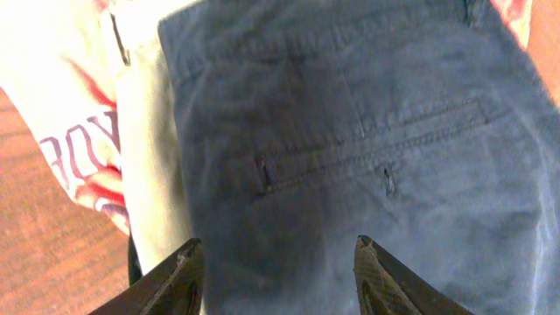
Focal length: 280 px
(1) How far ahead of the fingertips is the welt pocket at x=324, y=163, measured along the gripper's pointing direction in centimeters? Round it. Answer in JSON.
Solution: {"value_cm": 7}
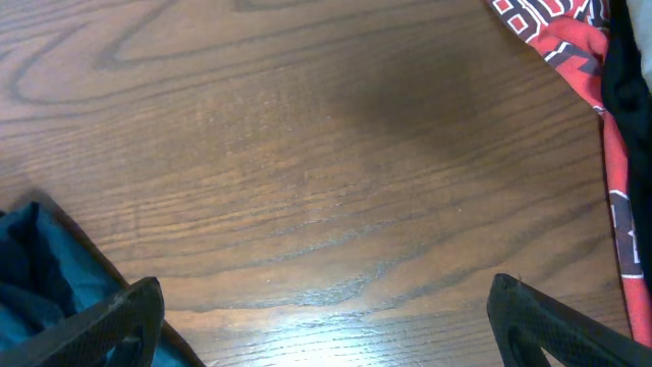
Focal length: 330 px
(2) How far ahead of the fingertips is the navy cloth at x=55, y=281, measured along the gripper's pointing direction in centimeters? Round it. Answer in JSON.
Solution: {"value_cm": 14}
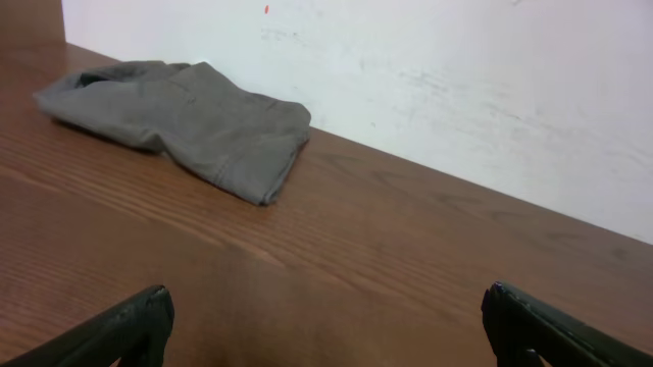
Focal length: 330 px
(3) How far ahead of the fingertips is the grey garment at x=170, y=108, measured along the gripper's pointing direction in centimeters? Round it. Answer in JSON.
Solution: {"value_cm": 35}
